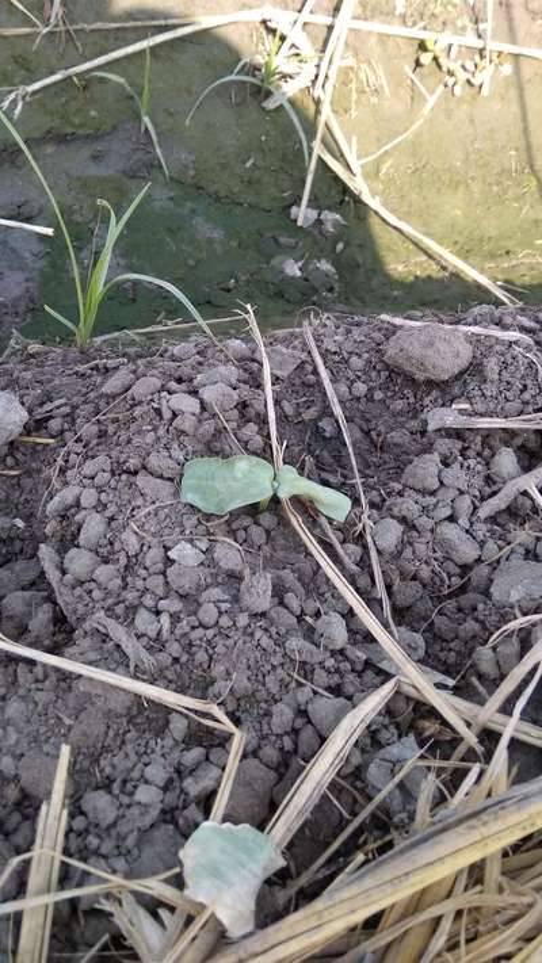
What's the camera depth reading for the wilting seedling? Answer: Depth: 446 millimetres.
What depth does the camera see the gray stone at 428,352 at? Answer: I'd estimate 513 millimetres.
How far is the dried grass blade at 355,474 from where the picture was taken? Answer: Maybe 482 millimetres.
